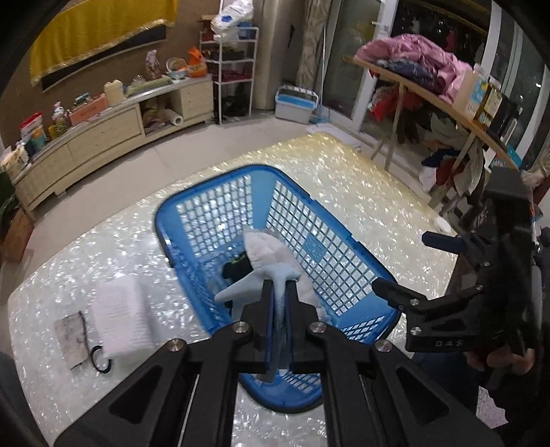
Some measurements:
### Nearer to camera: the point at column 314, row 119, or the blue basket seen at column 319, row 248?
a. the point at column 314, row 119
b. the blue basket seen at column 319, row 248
b. the blue basket seen at column 319, row 248

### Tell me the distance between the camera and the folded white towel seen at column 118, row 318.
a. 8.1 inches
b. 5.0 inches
a. 8.1 inches

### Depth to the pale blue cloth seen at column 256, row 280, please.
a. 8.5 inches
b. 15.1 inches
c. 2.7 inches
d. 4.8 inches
d. 4.8 inches

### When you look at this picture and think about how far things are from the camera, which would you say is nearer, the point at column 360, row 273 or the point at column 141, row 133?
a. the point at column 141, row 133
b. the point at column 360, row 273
b. the point at column 360, row 273

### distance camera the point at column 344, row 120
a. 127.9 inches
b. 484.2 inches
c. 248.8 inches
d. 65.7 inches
d. 65.7 inches

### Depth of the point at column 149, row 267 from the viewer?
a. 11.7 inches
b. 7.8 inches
a. 11.7 inches

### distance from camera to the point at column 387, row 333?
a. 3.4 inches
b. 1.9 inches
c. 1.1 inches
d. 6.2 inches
d. 6.2 inches

